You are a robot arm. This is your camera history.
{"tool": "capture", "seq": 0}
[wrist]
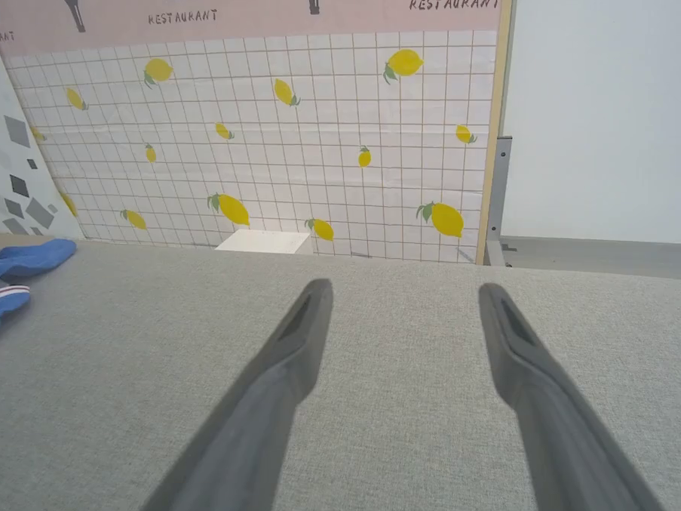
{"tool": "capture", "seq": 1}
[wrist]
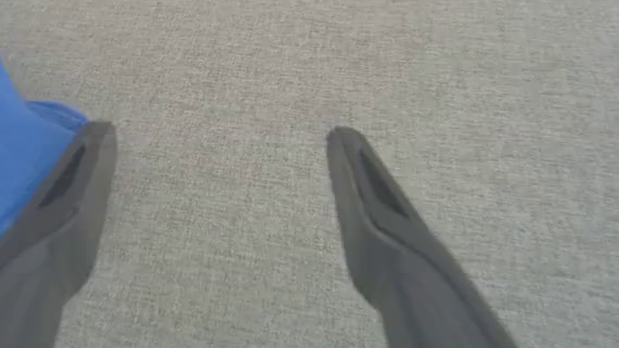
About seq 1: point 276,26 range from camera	9.4 in
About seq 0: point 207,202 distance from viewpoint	42.2 in
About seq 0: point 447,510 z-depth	7.8 in
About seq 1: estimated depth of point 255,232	7.3 in
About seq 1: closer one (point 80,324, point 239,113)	point 80,324
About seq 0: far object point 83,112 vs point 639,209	point 83,112
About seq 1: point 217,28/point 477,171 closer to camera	point 477,171
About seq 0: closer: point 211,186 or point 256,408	point 256,408
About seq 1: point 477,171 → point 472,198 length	0.4 in
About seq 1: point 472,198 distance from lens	7.7 in
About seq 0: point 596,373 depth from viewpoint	10.3 in
